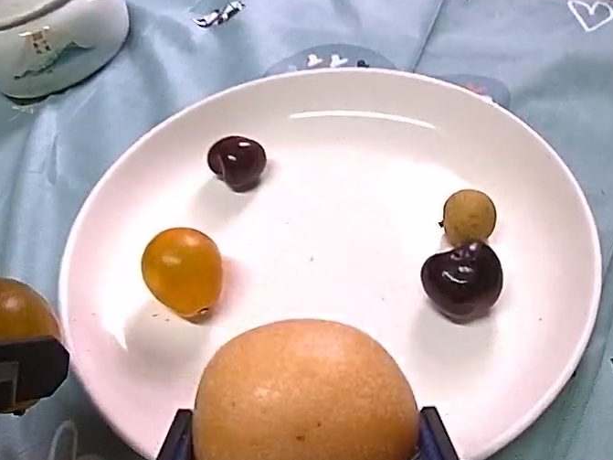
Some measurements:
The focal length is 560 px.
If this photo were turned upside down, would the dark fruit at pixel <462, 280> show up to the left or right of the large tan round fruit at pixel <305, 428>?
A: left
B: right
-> A
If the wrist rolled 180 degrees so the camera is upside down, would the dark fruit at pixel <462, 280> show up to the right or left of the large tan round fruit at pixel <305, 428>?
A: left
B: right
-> A
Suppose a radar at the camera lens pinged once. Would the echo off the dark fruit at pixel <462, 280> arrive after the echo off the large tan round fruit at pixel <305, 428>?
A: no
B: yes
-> B
